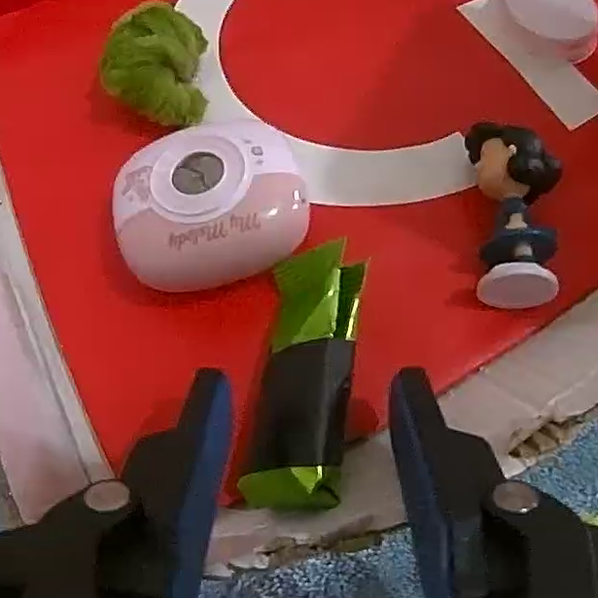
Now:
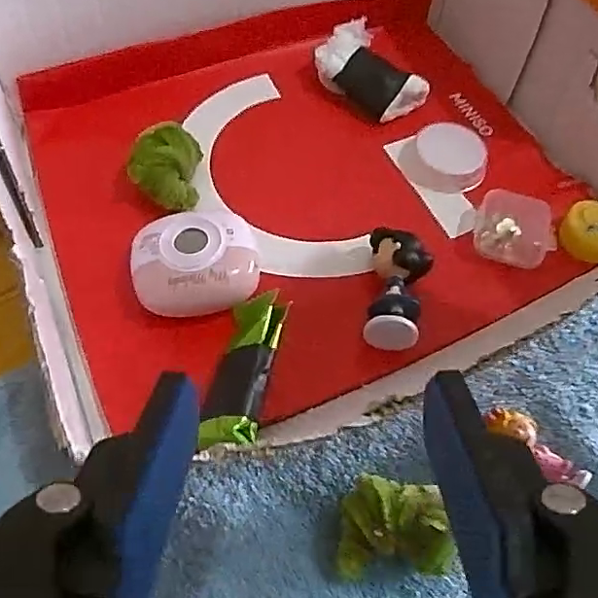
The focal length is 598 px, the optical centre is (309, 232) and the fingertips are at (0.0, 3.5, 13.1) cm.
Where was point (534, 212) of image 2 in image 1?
out of view
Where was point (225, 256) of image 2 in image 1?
[252, 191]
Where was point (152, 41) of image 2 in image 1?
out of view
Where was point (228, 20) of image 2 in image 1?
out of view
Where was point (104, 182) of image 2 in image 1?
[76, 99]
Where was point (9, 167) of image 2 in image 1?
out of view
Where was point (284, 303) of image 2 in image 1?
[357, 263]
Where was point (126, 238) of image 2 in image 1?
[108, 177]
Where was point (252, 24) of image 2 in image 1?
out of view
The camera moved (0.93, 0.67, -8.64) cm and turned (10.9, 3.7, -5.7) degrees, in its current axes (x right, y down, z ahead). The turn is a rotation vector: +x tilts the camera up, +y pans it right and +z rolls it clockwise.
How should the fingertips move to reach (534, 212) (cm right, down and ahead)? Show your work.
In image 1: out of view, so can't triangulate
Depth by eye ≈ 26.8 cm
Right of the camera ≈ 10.6 cm
Down from the camera ≈ -0.9 cm
Offset = (right, down, depth) - fingertips = (10.6, -0.9, 26.8) - (0.0, 3.5, 13.1) = (10.6, -4.4, 13.7) cm
Between the fingers? no
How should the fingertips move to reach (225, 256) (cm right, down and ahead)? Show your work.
In image 1: (252, 191)
Lens distortion: small
With the camera's turn undone = (252, 191) rotated by (-10.9, -3.7, 5.7) degrees = (211, 298)
Shift in y = 298 - 256 = 42 px
Pixels from centre = 298 - 232 = 66 px
Depth = (focal length × move down - pixels from centre × move ahead) / shift = (598 × 0.67 - 66 × (-8.64)) / 42 = (400.66 - (-570.24)) / 42 = 970.9 / 42 = 23.1 cm
Right of the camera = (x - centre x) × depth / focal length = (225 - 309) × 23.1 / 598 = -3.2 cm
Down from the camera = (y - centre y) × depth / focal length = (256 - 232) × 23.1 / 598 = 0.9 cm
Offset = (right, down, depth) - fingertips = (-3.2, 0.9, 23.1) - (0.0, 3.5, 13.1) = (-3.2, -2.6, 10.0) cm
Between the fingers? no
